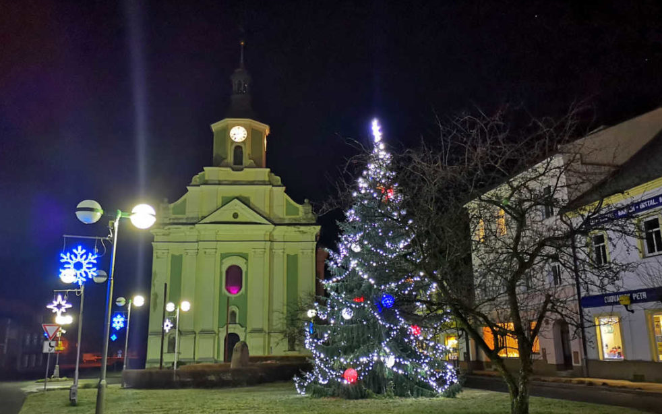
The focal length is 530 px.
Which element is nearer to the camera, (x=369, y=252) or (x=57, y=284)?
(x=369, y=252)

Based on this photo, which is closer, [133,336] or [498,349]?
[498,349]

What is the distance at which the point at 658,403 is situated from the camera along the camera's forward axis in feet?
47.8

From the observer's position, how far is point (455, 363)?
31.0 metres

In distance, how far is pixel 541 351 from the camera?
2815cm

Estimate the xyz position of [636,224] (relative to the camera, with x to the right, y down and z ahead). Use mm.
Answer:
(5852, 344, 10190)

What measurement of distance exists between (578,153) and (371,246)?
9.91 meters

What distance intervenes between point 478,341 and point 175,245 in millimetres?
41676

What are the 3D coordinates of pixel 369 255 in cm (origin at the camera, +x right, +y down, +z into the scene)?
(135, 171, 1849)

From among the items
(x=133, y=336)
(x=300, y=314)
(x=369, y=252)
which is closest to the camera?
(x=369, y=252)

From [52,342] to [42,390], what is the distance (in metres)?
3.50

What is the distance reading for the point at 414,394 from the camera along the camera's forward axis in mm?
17638

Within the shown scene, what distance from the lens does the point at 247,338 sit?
4608 centimetres

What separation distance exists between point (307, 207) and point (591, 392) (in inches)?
1368

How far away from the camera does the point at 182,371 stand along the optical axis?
24.5 meters

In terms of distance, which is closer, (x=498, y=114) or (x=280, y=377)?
(x=498, y=114)

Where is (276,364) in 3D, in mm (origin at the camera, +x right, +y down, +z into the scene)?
(-2895, 8289, 27730)

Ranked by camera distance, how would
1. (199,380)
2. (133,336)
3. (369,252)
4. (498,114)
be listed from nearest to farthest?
(498,114)
(369,252)
(199,380)
(133,336)

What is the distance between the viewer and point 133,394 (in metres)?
21.9

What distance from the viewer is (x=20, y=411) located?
54.5 feet

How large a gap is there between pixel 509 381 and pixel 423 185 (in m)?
4.19

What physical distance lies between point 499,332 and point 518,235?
236 centimetres

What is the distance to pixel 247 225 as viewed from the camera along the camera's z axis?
158 feet
